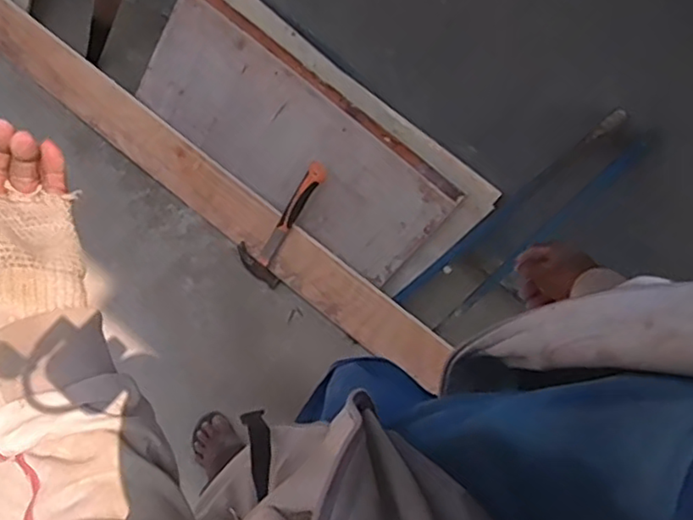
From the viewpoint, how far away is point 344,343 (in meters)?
1.46

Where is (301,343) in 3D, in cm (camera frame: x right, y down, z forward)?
(-11.5, 19.3, 144.8)

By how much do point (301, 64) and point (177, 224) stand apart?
47.5 centimetres

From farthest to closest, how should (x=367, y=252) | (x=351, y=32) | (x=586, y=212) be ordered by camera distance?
(x=367, y=252) → (x=351, y=32) → (x=586, y=212)

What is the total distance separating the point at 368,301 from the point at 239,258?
0.32 meters

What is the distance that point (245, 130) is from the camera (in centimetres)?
137.5

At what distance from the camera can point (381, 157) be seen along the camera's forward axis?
4.316ft

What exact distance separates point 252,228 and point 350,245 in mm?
231

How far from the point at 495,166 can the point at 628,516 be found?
3.662ft

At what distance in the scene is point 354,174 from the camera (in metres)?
1.34

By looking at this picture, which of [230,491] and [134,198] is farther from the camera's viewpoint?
[134,198]

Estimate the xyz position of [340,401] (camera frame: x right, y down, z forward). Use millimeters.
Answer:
(-10, 126, 565)

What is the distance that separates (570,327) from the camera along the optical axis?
321 mm

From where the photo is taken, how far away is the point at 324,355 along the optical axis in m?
1.45

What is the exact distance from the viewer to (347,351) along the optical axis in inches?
57.38

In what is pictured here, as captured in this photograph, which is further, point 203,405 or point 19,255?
point 203,405

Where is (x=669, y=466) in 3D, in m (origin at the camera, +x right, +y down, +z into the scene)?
(0.088, 0.058, 0.190)

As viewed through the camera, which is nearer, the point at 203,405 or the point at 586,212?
the point at 586,212

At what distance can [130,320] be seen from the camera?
1.39 meters

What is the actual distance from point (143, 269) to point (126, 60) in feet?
1.90

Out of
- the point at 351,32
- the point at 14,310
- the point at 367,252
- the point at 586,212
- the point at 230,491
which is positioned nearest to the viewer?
the point at 14,310

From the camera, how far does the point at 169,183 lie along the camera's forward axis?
1.46m

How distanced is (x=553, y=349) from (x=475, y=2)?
2.659 ft
